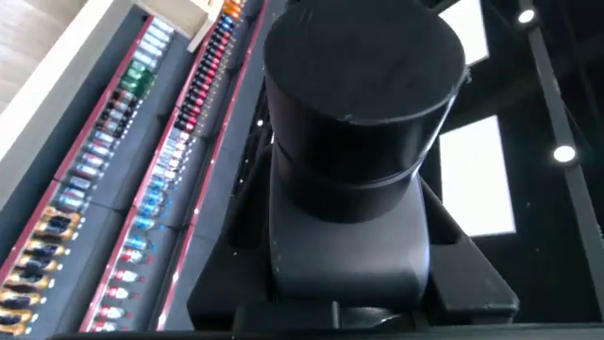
In terms of distance to the camera, between point x=99, y=21 and point x=205, y=18 the larger belongs to point x=205, y=18.
The estimated distance from point x=99, y=21 to point x=69, y=79 is 10.5 centimetres.
The distance between the lens and point x=69, y=79 is 44.5 centimetres.
